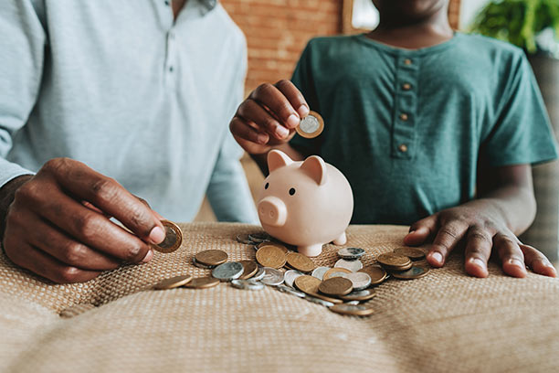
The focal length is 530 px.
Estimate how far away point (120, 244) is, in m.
0.30
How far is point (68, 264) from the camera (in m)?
0.30
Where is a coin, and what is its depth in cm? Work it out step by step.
Pixel: (353, 310)
Endpoints: (330, 308), (374, 311)
Size in the image = sqrt((374 - 330)^2 + (311 - 308)^2) = 44 px
Real size: about 2.4 cm
Distance from the camera = focal length * real size / size in the image = 530 * 2.4 / 44 = 28.9 cm
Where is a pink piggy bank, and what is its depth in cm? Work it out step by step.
Pixel: (305, 203)
Endpoints: (268, 154), (338, 244)
Size in the image = sqrt((338 - 268)^2 + (244 - 154)^2) = 114 px
Real size: about 7.6 cm
Distance from the camera = focal length * real size / size in the image = 530 * 7.6 / 114 = 35.3 cm
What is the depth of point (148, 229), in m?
0.31
